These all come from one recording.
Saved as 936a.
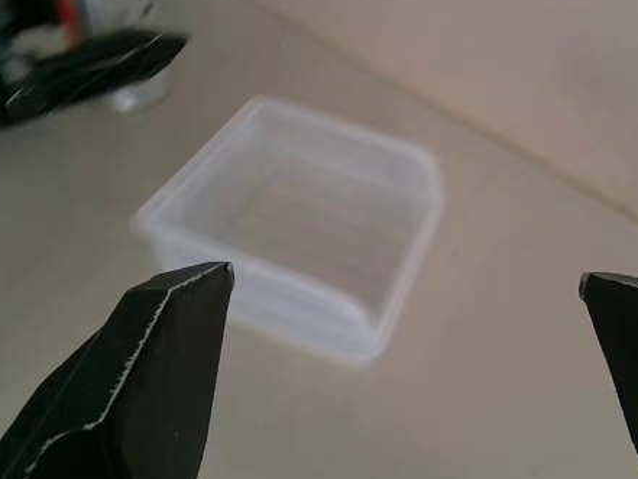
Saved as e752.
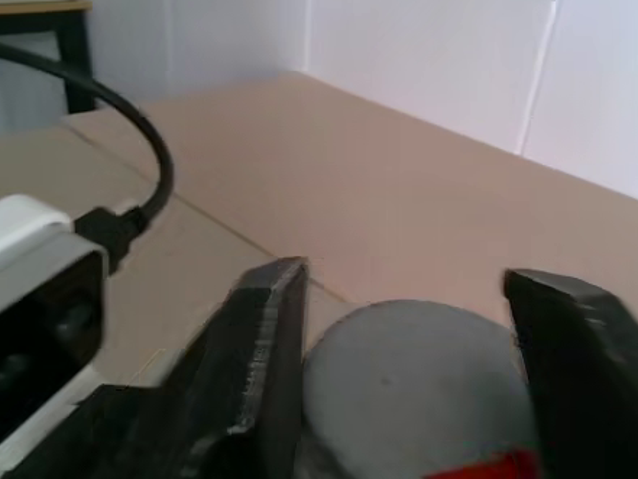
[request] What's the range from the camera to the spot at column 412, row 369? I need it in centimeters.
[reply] 9.1
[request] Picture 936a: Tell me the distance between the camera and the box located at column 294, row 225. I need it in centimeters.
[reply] 29.1
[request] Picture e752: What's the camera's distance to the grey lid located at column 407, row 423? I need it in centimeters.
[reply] 8.3
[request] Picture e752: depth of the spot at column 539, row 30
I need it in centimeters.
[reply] 64.1
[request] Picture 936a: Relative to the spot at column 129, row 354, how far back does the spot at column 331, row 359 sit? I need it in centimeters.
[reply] 17.1
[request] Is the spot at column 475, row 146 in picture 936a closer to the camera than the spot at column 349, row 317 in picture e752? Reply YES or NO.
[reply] NO
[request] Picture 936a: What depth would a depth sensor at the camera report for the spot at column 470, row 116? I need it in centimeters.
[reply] 37.6
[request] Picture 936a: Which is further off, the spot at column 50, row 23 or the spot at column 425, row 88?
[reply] spot at column 425, row 88
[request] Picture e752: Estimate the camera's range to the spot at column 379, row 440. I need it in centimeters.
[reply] 8.1
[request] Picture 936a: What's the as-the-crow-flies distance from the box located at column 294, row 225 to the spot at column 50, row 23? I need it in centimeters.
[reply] 15.3
